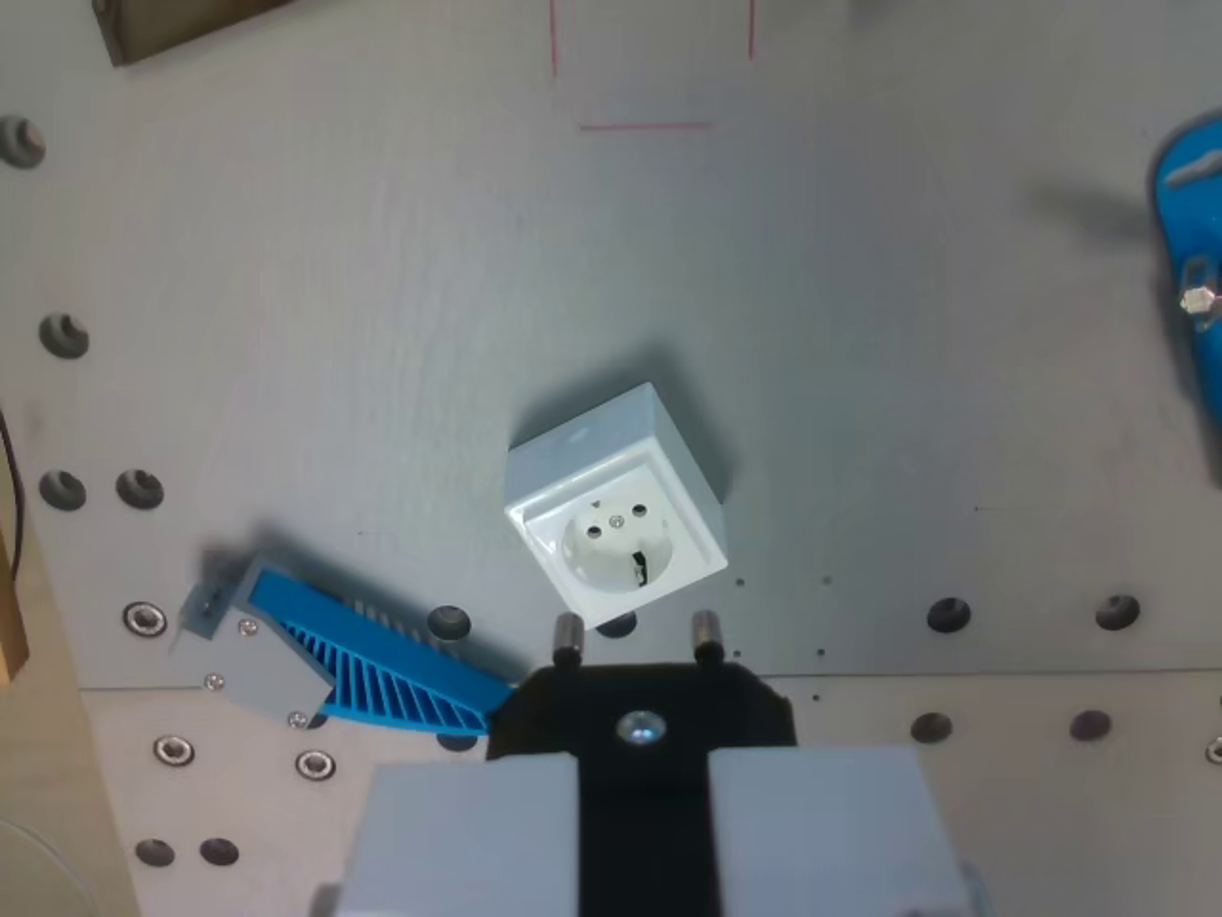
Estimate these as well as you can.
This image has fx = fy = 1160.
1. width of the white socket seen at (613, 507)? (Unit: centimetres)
6.8
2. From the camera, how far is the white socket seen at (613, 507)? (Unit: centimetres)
42.1
